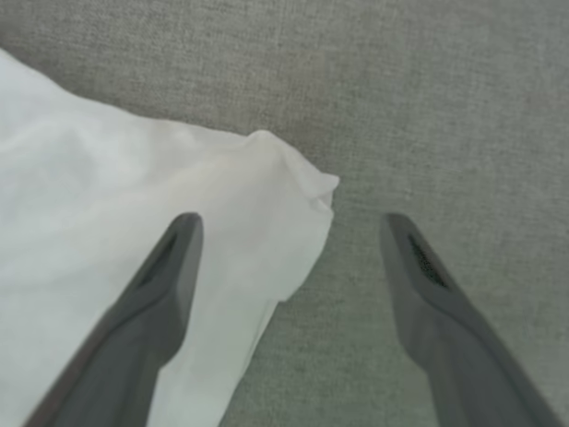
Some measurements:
Query: At what distance from the camera does the surface at (442, 190) appear, in centimeters?
Result: 16.1 cm
Query: At what distance from the camera does the surface at (526, 73) appear, in centimeters?
Result: 16.6 cm
Query: At what distance from the camera does the surface at (348, 183) appear, in centimeters?
Result: 15.5 cm
Query: At what distance from the camera does the surface at (219, 31) appear, in centimeters?
Result: 14.8 cm
Query: At what distance from the camera does the surface at (130, 42) appear, in centimeters?
Result: 14.4 cm
